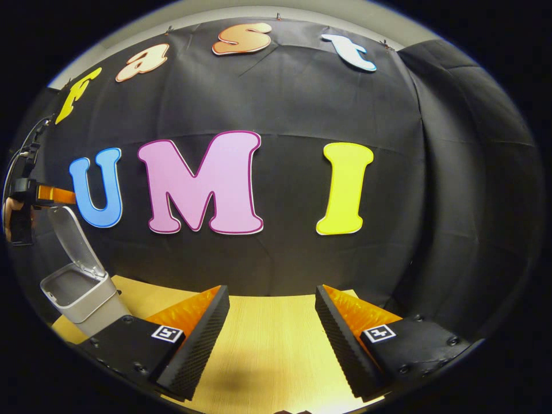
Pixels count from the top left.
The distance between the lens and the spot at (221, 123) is 423 millimetres.
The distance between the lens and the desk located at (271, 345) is 391 millimetres.
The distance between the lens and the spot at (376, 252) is 601 millimetres.
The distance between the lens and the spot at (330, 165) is 491 millimetres.
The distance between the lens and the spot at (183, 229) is 497 millimetres.
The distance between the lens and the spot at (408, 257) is 631 millimetres.
